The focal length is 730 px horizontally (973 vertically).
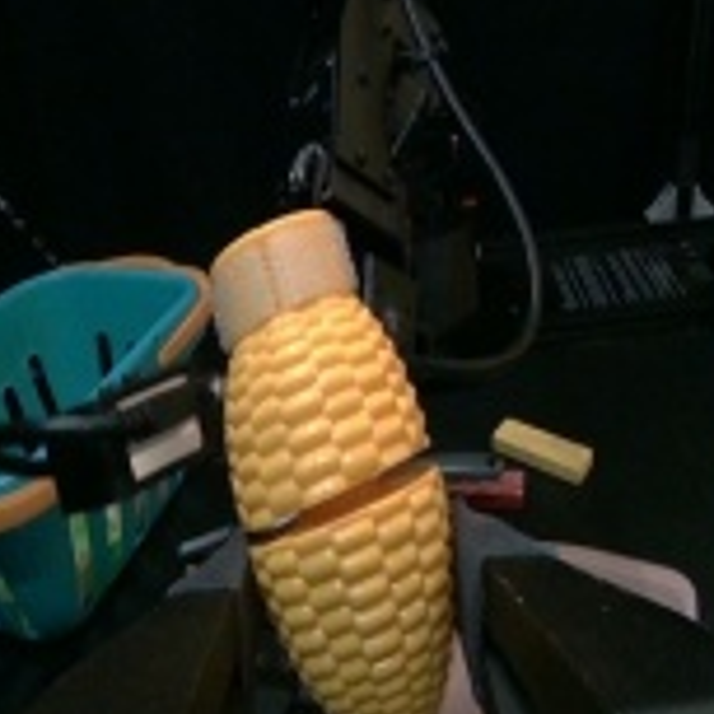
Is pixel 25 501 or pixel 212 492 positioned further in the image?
pixel 212 492

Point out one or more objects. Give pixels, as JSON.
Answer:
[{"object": "yellow corn cob", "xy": [338, 473]}]

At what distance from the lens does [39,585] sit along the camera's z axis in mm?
462

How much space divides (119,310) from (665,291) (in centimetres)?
53.4

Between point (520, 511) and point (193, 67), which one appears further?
point (193, 67)

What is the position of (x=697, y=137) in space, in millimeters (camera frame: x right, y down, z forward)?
(375, -180, 828)

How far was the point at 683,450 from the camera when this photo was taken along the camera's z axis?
1.872 feet

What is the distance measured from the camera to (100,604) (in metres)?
0.521

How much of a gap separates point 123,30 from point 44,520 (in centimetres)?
50.0

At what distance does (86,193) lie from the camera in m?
0.869

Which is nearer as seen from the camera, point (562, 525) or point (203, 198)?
point (562, 525)

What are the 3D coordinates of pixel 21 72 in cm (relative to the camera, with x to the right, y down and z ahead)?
(-37.1, -23.5, 81.5)

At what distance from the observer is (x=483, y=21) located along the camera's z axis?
0.813m

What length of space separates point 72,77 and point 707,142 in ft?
2.341

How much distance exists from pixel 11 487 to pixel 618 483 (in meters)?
0.421

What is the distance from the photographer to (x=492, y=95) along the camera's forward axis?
84.1 centimetres

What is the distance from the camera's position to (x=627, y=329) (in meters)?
0.706

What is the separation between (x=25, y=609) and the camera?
46.8cm
